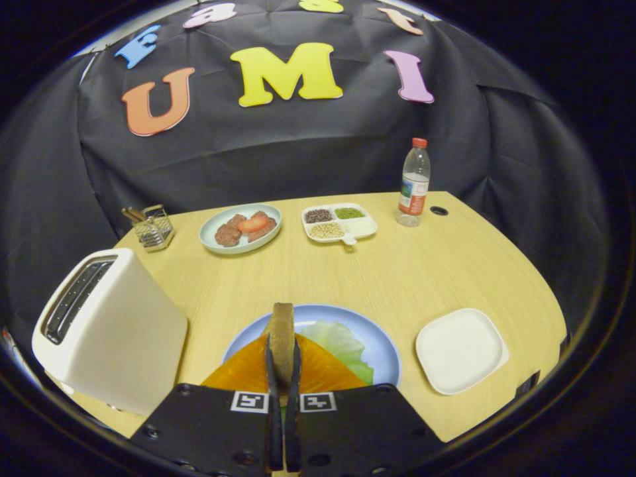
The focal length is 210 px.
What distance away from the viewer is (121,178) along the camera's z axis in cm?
54.1

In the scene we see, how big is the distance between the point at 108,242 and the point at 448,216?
126.2 cm

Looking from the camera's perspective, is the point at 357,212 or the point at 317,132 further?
the point at 317,132

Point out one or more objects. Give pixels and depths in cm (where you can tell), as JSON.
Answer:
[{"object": "bread slice", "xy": [281, 334]}, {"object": "blue plate", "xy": [385, 358], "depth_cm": 20.6}]

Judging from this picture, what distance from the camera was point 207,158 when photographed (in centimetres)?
62.8

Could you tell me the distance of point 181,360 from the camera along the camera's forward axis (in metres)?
0.198

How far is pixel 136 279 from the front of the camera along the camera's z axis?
0.159 m

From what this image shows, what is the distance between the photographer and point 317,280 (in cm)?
35.4

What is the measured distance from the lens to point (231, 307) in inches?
11.74

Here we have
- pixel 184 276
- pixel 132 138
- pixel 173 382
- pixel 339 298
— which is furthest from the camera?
pixel 132 138

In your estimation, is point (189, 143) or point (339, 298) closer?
point (339, 298)

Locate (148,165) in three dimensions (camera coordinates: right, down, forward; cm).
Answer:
(-62.2, -32.9, 56.5)

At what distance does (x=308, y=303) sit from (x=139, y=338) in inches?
9.49

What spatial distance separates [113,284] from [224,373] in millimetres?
153

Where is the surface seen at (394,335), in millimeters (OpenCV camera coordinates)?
(108, 147, 247)

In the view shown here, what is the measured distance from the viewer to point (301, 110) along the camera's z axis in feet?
1.981

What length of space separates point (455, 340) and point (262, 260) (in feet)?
1.242

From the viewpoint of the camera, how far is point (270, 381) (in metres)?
0.074
